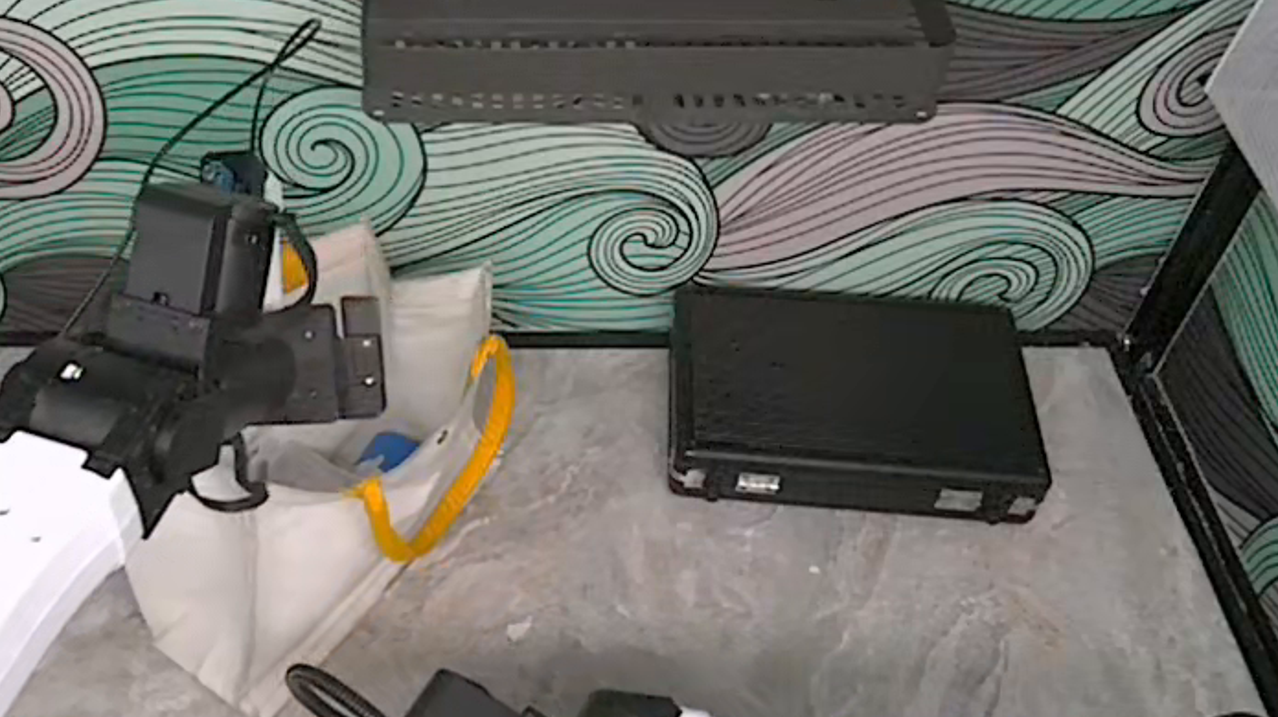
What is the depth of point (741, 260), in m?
1.221
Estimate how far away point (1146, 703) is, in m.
0.996
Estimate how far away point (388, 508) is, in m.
0.877
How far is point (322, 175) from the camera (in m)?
1.149
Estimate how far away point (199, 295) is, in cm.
59.5
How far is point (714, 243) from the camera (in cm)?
121.0
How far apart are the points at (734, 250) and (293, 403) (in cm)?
61.6
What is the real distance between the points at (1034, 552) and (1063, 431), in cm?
15.1
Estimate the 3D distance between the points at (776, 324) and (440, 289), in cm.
36.5
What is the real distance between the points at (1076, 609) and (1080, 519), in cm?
9.3
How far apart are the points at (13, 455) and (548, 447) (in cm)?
67.5
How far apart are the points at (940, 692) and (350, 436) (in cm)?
51.3
